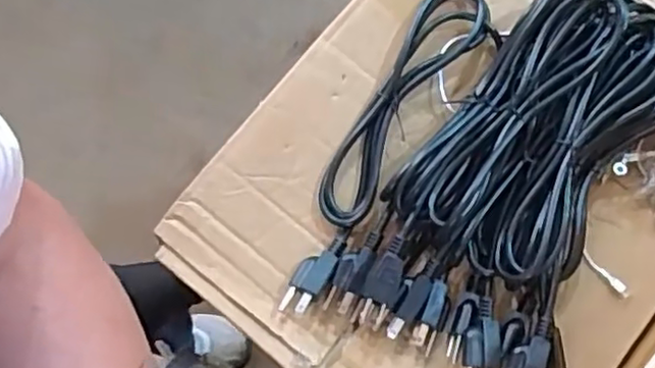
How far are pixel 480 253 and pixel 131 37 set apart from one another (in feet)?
4.58

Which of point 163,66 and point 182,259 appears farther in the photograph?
point 163,66

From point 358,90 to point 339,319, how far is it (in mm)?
187

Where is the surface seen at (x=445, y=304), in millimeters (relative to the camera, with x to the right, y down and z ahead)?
(92, 93, 522)

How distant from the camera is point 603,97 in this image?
19.77 inches

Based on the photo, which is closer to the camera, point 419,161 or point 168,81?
point 419,161

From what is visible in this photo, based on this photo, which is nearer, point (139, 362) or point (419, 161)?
point (139, 362)

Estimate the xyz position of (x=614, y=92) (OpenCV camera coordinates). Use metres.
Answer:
(0.221, -0.070, 0.499)

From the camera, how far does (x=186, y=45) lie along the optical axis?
65.21 inches

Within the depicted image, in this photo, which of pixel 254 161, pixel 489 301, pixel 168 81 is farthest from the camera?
pixel 168 81

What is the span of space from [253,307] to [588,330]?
25.6 cm

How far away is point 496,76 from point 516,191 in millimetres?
91

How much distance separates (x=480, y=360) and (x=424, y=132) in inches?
7.37

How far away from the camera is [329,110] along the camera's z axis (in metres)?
0.56

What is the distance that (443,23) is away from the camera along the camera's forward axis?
0.56m

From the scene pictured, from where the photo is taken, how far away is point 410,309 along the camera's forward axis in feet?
1.67

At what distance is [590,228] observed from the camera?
0.53 meters

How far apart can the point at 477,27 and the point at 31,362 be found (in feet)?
1.32

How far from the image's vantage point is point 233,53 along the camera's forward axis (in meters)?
1.61

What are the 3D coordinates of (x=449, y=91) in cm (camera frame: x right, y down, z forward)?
(10.4, -7.8, 55.8)

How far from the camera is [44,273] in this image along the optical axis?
1.361 feet

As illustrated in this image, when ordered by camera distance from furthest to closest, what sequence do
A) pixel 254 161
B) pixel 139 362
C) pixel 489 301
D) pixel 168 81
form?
pixel 168 81, pixel 254 161, pixel 489 301, pixel 139 362

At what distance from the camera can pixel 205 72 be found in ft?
5.34
